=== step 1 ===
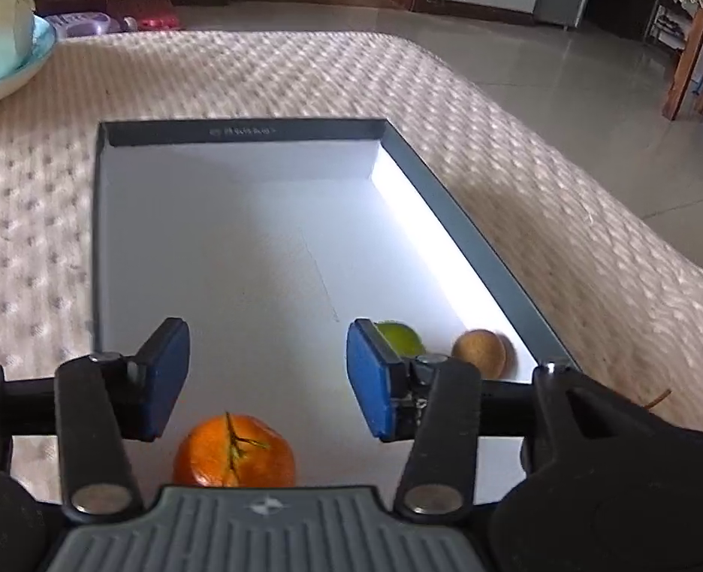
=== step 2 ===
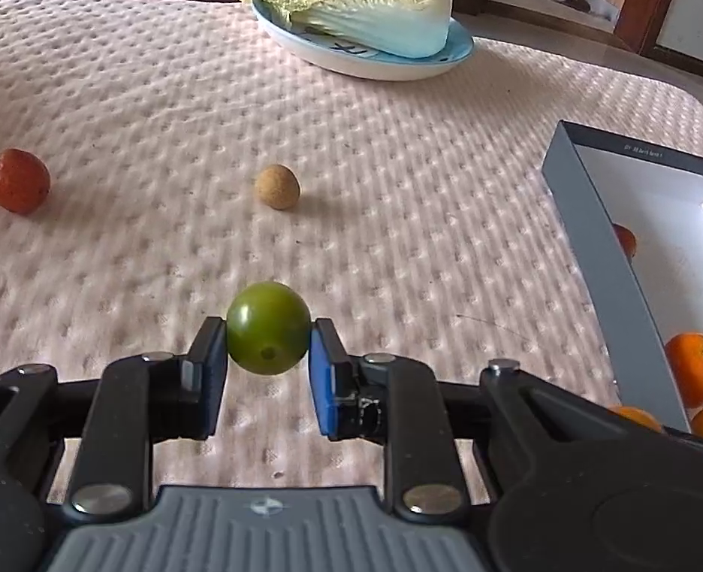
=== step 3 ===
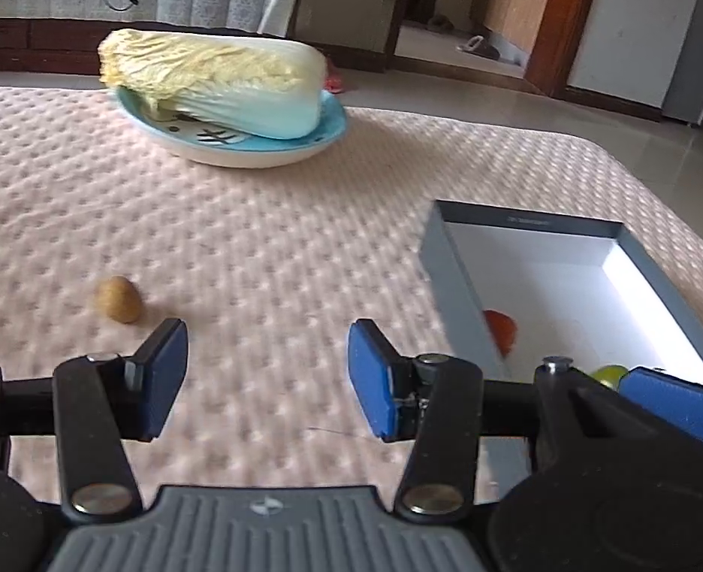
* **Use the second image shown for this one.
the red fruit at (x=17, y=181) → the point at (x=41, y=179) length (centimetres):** 1.4
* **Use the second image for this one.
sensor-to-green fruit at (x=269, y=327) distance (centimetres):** 14.4
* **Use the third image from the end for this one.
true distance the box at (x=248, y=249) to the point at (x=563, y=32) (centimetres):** 348.2
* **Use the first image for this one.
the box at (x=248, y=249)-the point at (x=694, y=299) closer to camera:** box at (x=248, y=249)
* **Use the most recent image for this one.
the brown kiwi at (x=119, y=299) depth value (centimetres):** 26.6
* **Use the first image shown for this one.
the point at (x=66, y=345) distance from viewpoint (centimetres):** 21.2
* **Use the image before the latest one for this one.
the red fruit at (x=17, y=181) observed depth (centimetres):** 23.7
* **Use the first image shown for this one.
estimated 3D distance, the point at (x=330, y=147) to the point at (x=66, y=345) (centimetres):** 19.0
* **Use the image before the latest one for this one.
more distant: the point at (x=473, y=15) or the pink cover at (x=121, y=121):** point at (x=473, y=15)
